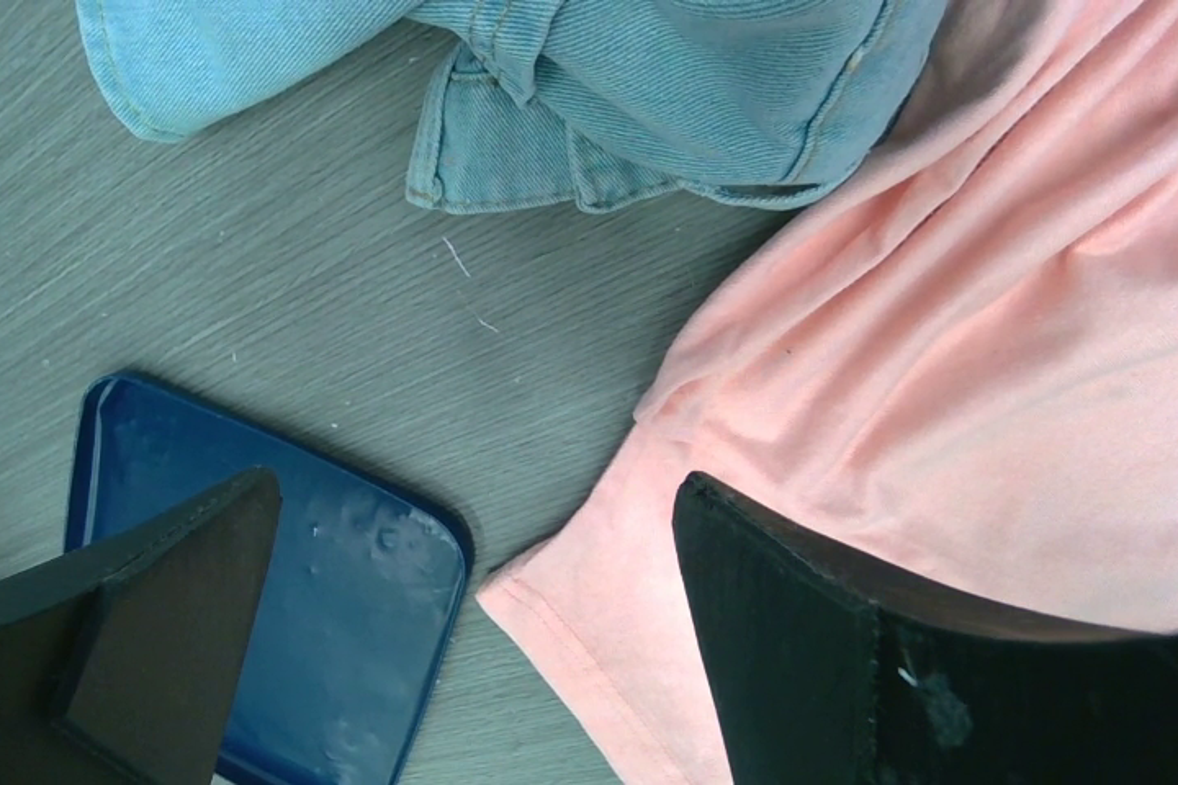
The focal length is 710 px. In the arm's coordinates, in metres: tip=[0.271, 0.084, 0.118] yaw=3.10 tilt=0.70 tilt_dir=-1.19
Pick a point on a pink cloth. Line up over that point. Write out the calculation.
Pink cloth: pixel (923, 376)
Going straight down, the gripper lands at: (573, 380)
Offset right in the image ~ 0.107 m
Offset up in the image ~ 0.010 m
Image right, in the arm's axes = (cos(yaw), sin(yaw)) = (cos(3.10), sin(3.10)) = (-0.999, 0.042)
Image up, in the arm's axes = (-sin(yaw), cos(yaw)) = (-0.042, -0.999)
Move = offset right * image right + offset up * image up = 0.107 * (-0.999, 0.042) + 0.010 * (-0.042, -0.999) = (-0.107, -0.005) m
Goal = tip + move = (0.271, 0.084) + (-0.107, -0.005) = (0.164, 0.079) m
Distance to move = sqrt((-0.107)**2 + (-0.005)**2) = 0.107 m
Lined up before moving (within 0.02 m)? 0.107 >= 0.02, so no
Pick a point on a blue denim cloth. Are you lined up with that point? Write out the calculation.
Blue denim cloth: pixel (611, 102)
Going straight down, the gripper lands at: (573, 380)
Offset right in the image ~ 0.020 m
Offset up in the image ~ 0.082 m
Image right, in the arm's axes = (cos(yaw), sin(yaw)) = (cos(3.10), sin(3.10)) = (-0.999, 0.042)
Image up, in the arm's axes = (-sin(yaw), cos(yaw)) = (-0.042, -0.999)
Move = offset right * image right + offset up * image up = 0.020 * (-0.999, 0.042) + 0.082 * (-0.042, -0.999) = (-0.023, -0.081) m
Goal = tip + move = (0.271, 0.084) + (-0.023, -0.081) = (0.248, 0.003) m
Distance to move = sqrt((-0.023)**2 + (-0.081)**2) = 0.084 m
Lined up (within 0.02 m)? 0.084 >= 0.02, so no
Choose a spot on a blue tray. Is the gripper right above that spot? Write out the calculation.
Blue tray: pixel (368, 560)
Going straight down, the gripper lands at: (573, 380)
Offset right in the image ~ -0.083 m
Offset up in the image ~ -0.083 m
Image right, in the arm's axes = (cos(yaw), sin(yaw)) = (cos(3.10), sin(3.10)) = (-0.999, 0.042)
Image up, in the arm's axes = (-sin(yaw), cos(yaw)) = (-0.042, -0.999)
Move = offset right * image right + offset up * image up = -0.083 * (-0.999, 0.042) + (-0.083) * (-0.042, -0.999) = (0.086, 0.079) m
Goal = tip + move = (0.271, 0.084) + (0.086, 0.079) = (0.357, 0.163) m
Distance to move = sqrt(0.086**2 + 0.079**2) = 0.117 m
Lined up (within 0.02 m)? 0.117 >= 0.02, so no
